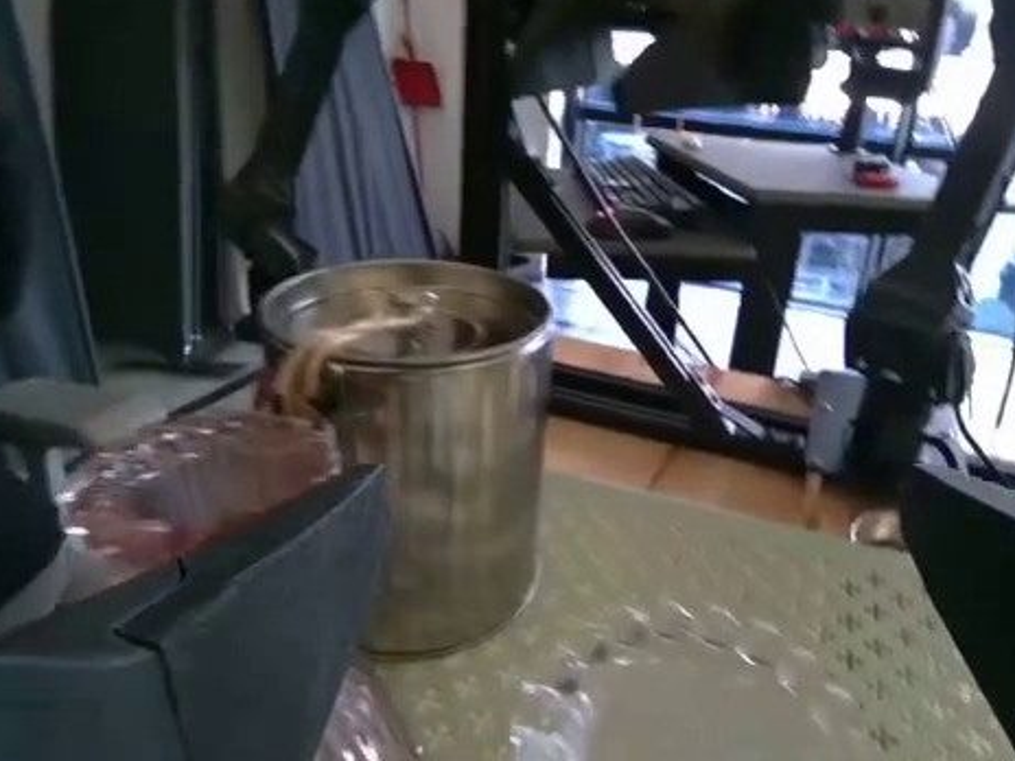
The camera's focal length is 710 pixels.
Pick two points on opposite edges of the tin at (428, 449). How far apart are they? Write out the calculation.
True span ≈ 11.1 cm
Edges: (396, 259), (461, 645)
Span in pixels = √((461 − 396)² + (645 − 259)²) = 391 px
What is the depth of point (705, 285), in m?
1.060
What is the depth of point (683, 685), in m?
0.187
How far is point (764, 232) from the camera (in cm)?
101.0
